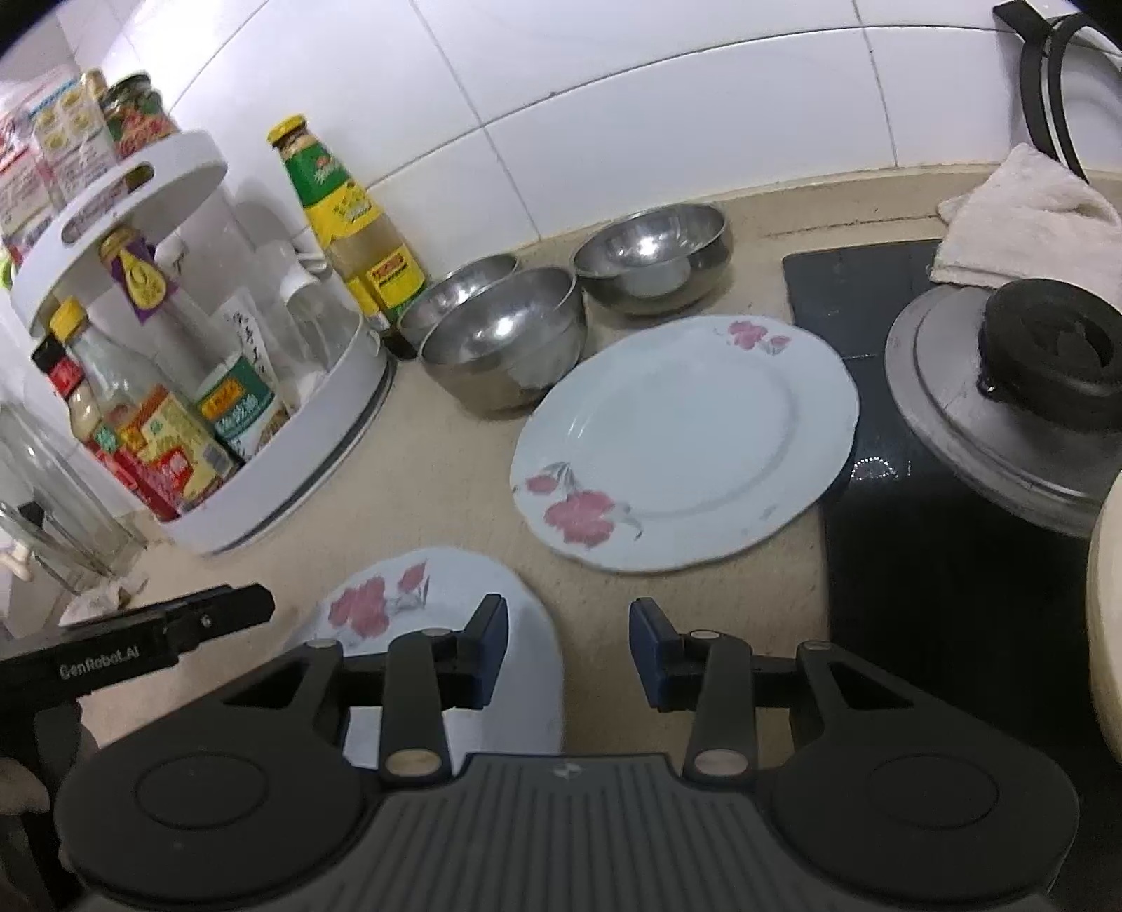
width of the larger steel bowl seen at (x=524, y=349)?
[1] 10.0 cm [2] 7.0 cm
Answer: 1
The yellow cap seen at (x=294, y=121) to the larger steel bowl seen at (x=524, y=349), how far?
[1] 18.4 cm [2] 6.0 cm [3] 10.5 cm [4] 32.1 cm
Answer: 4
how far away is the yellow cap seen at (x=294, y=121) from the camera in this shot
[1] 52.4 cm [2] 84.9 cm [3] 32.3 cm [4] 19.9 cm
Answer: 3
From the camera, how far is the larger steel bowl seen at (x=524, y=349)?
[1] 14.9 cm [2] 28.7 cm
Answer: 2
